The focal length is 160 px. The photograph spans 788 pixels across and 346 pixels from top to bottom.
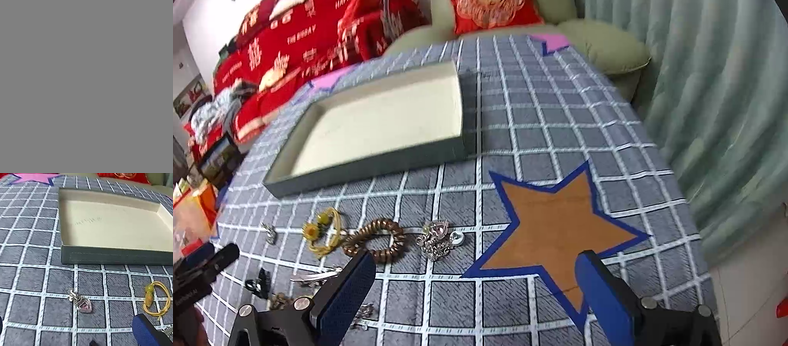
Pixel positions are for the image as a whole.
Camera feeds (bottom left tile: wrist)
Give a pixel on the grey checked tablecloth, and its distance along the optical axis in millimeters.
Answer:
[4, 273], 189 millimeters

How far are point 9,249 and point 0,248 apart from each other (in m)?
0.016

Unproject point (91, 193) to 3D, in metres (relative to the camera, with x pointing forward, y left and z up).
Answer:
(0.354, -0.016, 0.160)

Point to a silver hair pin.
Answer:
(172,328)

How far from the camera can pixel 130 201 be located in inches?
15.02

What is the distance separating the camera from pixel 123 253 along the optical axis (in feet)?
0.715

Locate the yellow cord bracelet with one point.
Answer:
(157, 301)

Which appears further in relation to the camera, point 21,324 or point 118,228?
point 118,228

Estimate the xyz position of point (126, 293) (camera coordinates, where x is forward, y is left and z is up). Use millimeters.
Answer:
(203, -56, -45)

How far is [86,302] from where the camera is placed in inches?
7.17

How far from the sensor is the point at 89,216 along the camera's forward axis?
31.5 cm

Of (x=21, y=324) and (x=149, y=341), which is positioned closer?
(x=149, y=341)

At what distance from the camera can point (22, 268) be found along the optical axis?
0.200 meters

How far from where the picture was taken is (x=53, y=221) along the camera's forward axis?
0.292 m

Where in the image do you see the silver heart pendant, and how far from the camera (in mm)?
(82, 304), 180 mm

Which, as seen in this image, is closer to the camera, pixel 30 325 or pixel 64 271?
pixel 30 325

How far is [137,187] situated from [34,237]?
500 mm

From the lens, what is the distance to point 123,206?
38.8cm

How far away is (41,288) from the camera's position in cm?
18.6

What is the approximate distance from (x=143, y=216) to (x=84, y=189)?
161mm

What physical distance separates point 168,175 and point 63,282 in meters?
1.522
